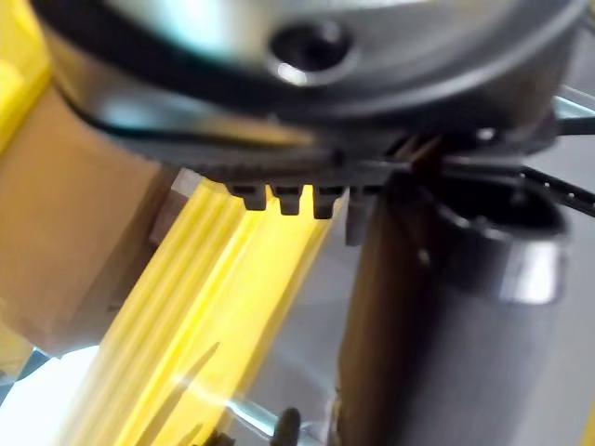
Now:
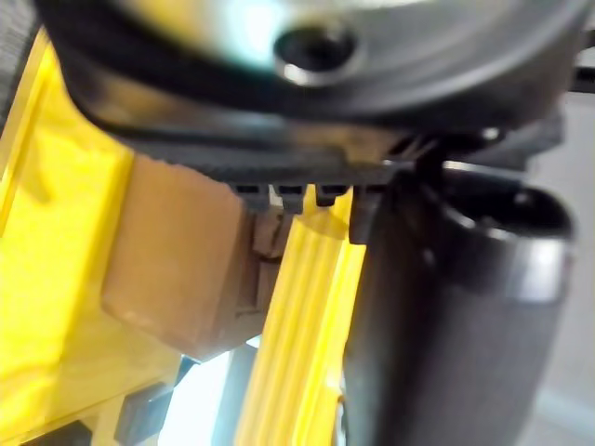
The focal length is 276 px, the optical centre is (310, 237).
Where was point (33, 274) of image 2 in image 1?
out of view
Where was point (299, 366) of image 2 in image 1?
[150, 370]
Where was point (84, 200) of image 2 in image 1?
out of view
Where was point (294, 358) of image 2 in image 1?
[146, 360]
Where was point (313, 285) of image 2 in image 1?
[186, 285]
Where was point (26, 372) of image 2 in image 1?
out of view
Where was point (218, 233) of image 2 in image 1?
[112, 211]
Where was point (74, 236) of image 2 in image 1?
out of view
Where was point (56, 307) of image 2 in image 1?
out of view
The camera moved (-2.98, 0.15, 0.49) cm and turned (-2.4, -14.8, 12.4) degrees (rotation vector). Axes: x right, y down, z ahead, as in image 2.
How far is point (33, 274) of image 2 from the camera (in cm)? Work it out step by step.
In image 1: out of view, so can't triangulate
Depth ≈ 48.5 cm
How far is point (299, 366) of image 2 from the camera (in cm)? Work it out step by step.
In image 1: (150, 370)
Lens distortion: small
Without the rotation = (150, 370) rotated by (2.4, 14.8, -12.4) degrees = (262, 365)
Parallax in x = 262 − 299 = -37 px
Pixels from centre = 262 − 310 = -48 px
Depth = (focal length × move right − pixels from centre × move ahead) / parallax = (276 × (-2.98) − (-48) × 0.49) / (-37) = (-822.48 − (-23.52)) / (-37) = -798.96 / (-37) = 21.6 cm
